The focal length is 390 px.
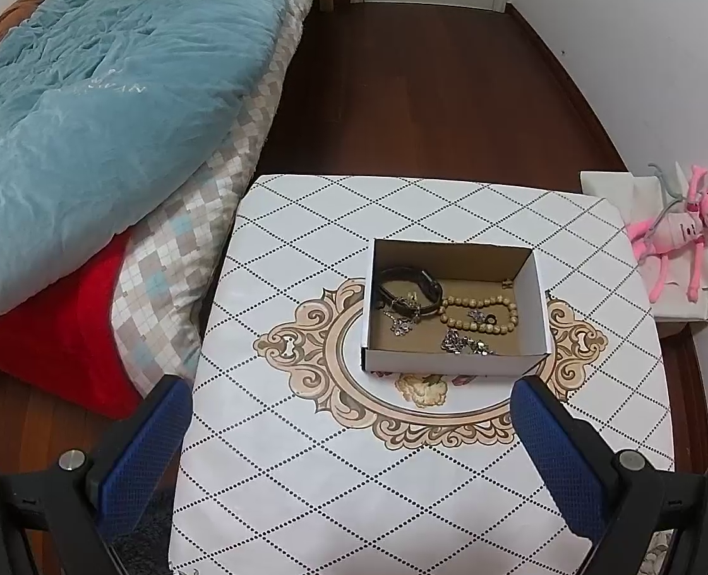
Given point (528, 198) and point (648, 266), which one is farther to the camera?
point (648, 266)

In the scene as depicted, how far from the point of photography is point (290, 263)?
462mm

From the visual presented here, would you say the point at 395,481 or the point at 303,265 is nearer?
the point at 395,481

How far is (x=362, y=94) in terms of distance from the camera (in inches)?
52.17

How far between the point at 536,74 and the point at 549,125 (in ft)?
1.334

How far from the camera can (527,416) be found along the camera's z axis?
100 millimetres

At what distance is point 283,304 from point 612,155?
128.7 centimetres

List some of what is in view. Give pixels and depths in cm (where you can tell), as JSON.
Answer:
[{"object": "small open cardboard box", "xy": [532, 288], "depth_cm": 37.6}, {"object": "tan bead bracelet", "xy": [479, 313]}, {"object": "pink plush toy", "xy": [678, 231], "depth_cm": 67.7}, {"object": "black bracelet", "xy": [409, 283]}, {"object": "teal quilt", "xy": [93, 108], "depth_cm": 37.5}, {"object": "white diamond-patterned table", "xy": [409, 531], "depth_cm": 31.8}]

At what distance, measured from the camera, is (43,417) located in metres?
0.772

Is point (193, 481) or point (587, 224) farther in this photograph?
point (587, 224)

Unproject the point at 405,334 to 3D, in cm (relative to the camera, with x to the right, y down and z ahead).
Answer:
(5.5, 5.1, 41.4)

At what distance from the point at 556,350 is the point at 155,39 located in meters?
0.721

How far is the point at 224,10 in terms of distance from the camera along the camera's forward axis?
0.549 m

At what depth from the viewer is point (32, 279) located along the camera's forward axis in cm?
32.8

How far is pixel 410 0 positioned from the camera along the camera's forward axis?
1.768 m

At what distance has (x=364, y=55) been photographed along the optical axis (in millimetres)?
1477

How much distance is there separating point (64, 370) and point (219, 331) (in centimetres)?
29.0

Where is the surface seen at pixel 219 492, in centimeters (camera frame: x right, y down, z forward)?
(-13.4, 20.9, 33.6)
